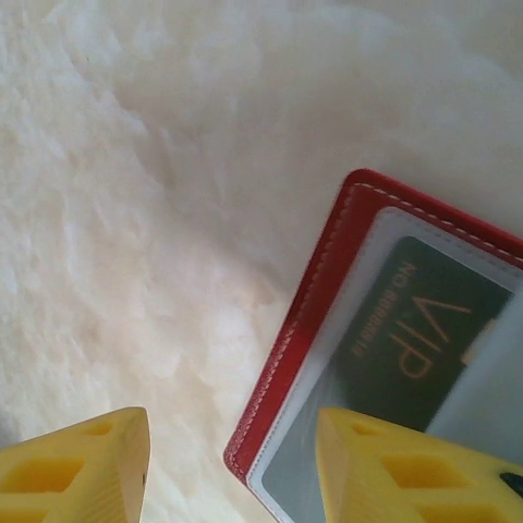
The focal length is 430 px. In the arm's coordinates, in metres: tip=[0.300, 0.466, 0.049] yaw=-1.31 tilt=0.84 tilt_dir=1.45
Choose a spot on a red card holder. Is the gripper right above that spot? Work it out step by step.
Red card holder: pixel (306, 328)
Going straight down, the gripper lands at: (310, 386)
Gap right in the image ~ -0.002 m
Gap up in the image ~ 0.015 m
Image right, in the arm's axes = (cos(yaw), sin(yaw)) = (cos(-1.31), sin(-1.31)) = (0.258, -0.966)
Image up, in the arm's axes = (-sin(yaw), cos(yaw)) = (0.966, 0.258)
Move = gap right * image right + gap up * image up = -0.002 * (0.258, -0.966) + 0.015 * (0.966, 0.258) = (0.014, 0.006) m
New position = tip + move = (0.300, 0.466) + (0.014, 0.006) = (0.314, 0.472) m
Distance to move = sqrt(0.014**2 + 0.006**2) = 0.015 m
Lined up (within 0.02 m)? 0.015 < 0.02, so yes
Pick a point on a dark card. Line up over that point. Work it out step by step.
Dark card: pixel (415, 328)
Going straight down, the gripper lands at: (310, 386)
Gap right in the image ~ 0.027 m
Gap up in the image ~ 0.022 m
Image right, in the arm's axes = (cos(yaw), sin(yaw)) = (cos(-1.31), sin(-1.31)) = (0.258, -0.966)
Image up, in the arm's axes = (-sin(yaw), cos(yaw)) = (0.966, 0.258)
Move = gap right * image right + gap up * image up = 0.027 * (0.258, -0.966) + 0.022 * (0.966, 0.258) = (0.028, -0.020) m
New position = tip + move = (0.300, 0.466) + (0.028, -0.020) = (0.328, 0.446) m
Distance to move = sqrt(0.028**2 + (-0.020)**2) = 0.034 m
Already lined up (within 0.02 m)? 0.034 >= 0.02, so no
